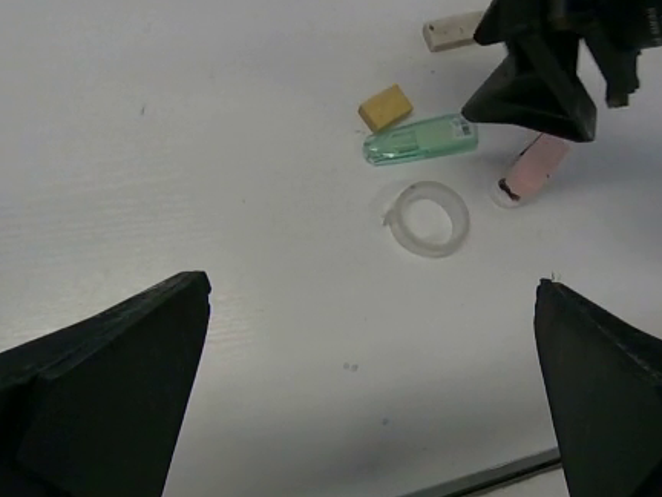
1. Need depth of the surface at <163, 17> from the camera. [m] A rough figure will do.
0.41 m
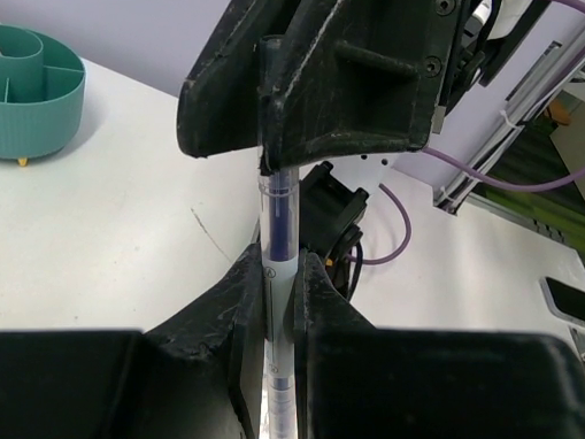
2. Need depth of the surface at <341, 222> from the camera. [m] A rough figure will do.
0.44 m
